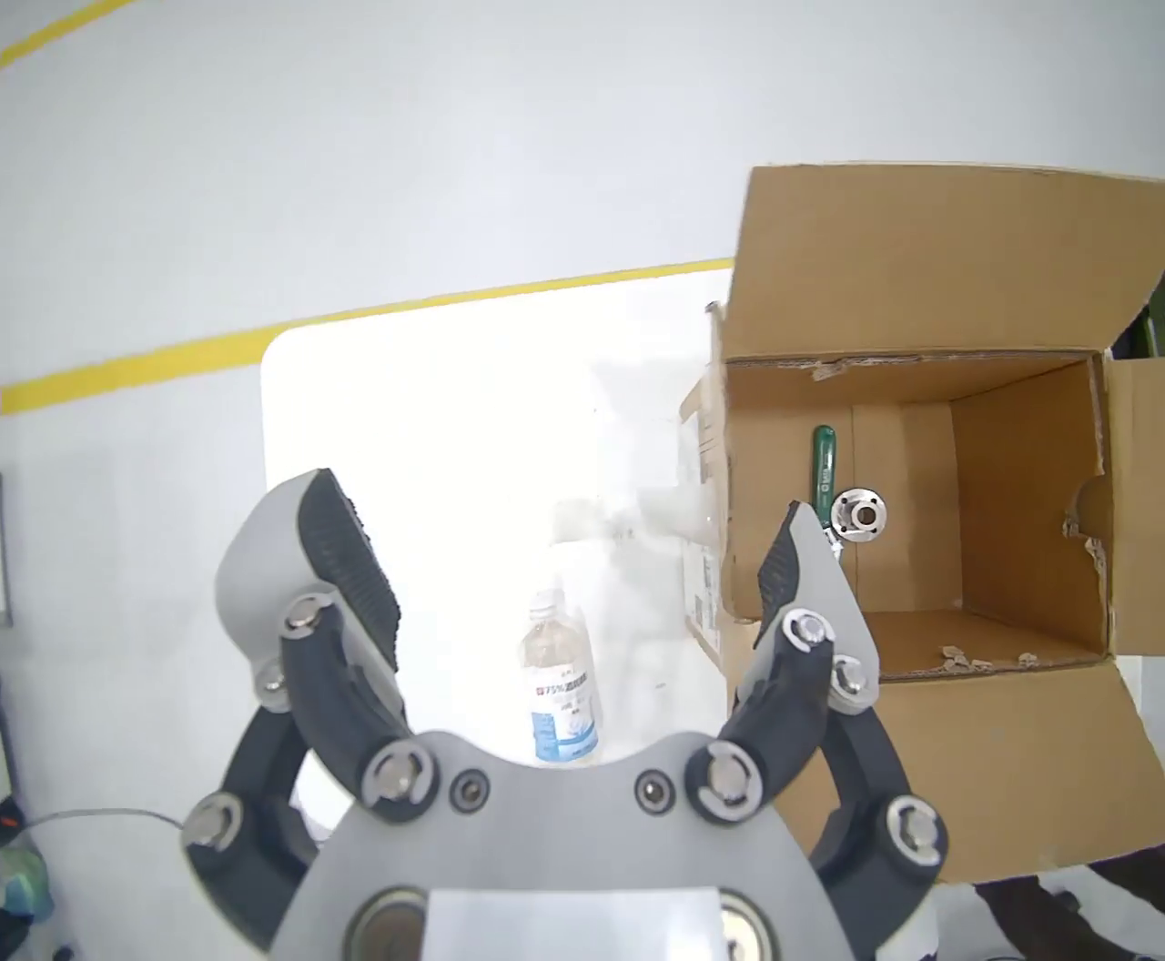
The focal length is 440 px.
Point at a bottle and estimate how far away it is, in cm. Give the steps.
Pixel: (556, 652)
Edge pixels: (524, 682), (592, 673)
Apparent size = sqrt((592 - 524)**2 + (682 - 673)**2) = 69 px
True size ~ 6.8 cm
Depth = focal length * true size / apparent size = 440 * 6.8 / 69 = 43.4 cm
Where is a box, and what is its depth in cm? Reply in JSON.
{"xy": [940, 315], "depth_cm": 26.6}
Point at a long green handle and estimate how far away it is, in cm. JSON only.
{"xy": [823, 435], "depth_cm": 44.2}
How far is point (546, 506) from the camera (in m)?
0.481
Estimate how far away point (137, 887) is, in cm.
108.7
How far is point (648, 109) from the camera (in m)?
1.102
